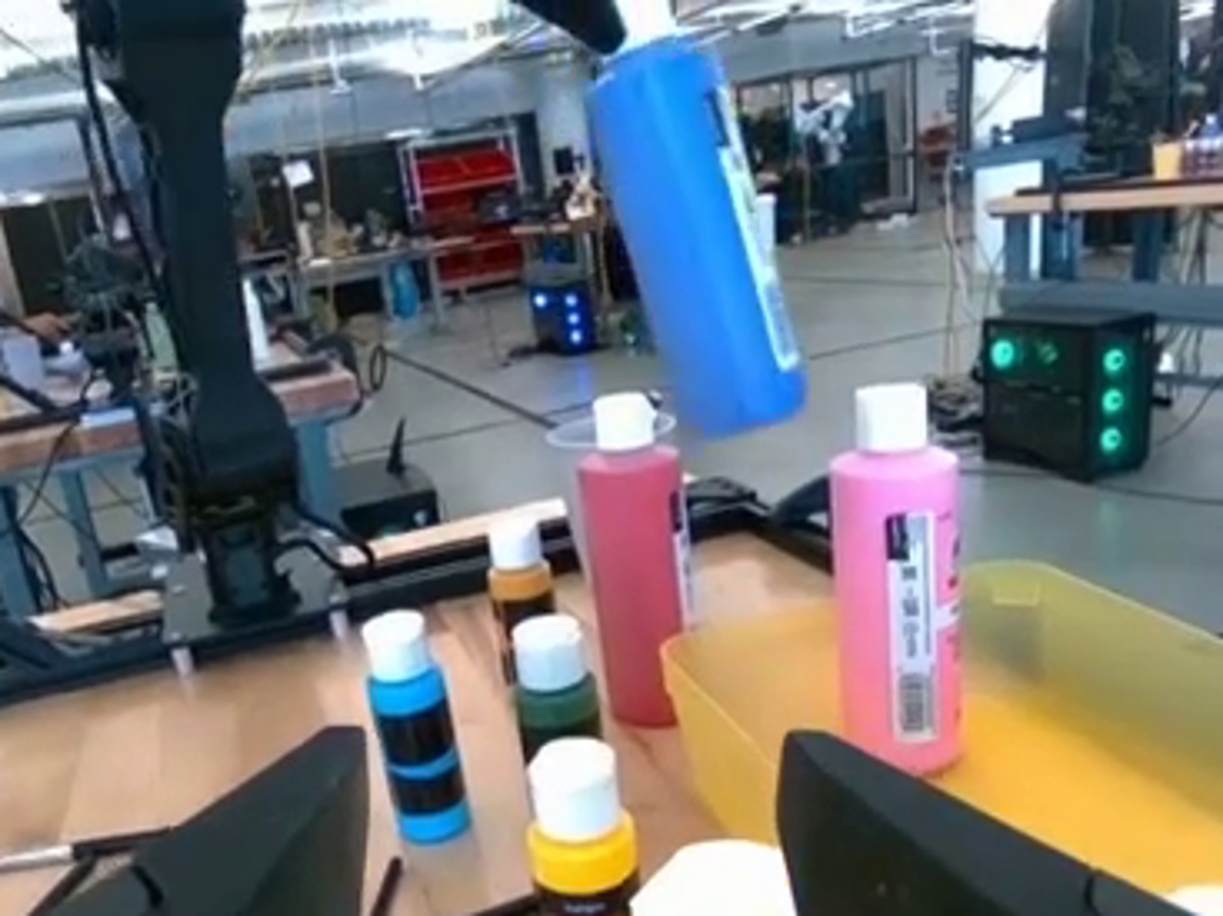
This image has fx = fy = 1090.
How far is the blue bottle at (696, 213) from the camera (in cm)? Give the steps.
True size ≈ 4.8 cm
Opposite edges: (624, 234), (756, 197)
Apparent size = √((756 - 624)² + (234 - 197)²) = 137 px
Depth = focal length × true size / apparent size = 1090 × 4.8 / 137 = 38.2 cm
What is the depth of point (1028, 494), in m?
3.31
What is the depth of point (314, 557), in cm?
80.7
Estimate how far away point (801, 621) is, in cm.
49.2
